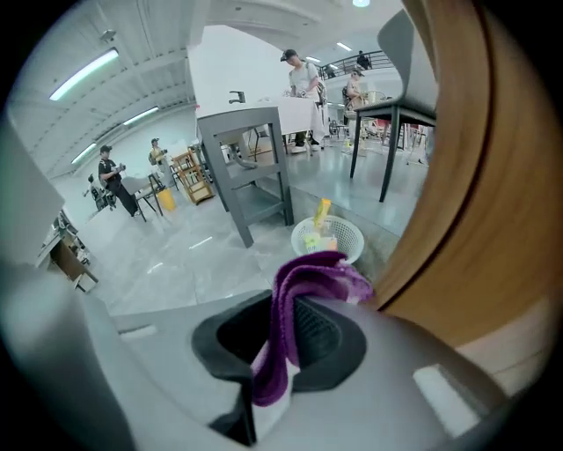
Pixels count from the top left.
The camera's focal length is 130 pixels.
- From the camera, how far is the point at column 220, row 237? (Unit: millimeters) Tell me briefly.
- The estimated depth of the point at column 220, row 237 from the camera is 1019mm.
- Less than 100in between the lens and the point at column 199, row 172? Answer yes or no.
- Yes.
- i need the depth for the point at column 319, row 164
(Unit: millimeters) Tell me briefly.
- In this image, the depth of the point at column 319, row 164 is roughly 1242mm.
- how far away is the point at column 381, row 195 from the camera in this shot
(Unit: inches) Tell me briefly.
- In camera coordinates, the point at column 381, row 195 has a depth of 22.9in.
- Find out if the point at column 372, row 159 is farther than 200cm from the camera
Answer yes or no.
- No.
